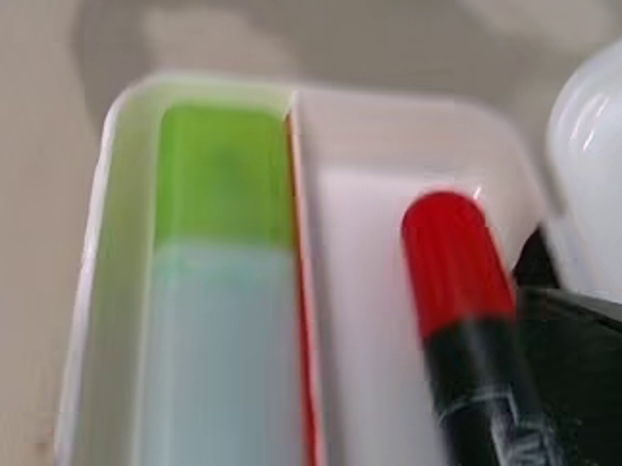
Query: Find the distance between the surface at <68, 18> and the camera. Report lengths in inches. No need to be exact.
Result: 8 in
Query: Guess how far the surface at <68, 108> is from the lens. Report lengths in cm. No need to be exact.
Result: 18 cm
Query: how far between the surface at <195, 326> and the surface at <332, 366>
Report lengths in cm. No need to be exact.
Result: 3 cm
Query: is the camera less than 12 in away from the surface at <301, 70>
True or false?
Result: true
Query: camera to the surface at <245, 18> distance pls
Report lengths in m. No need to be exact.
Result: 0.21 m
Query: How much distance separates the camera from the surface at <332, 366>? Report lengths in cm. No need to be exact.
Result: 15 cm
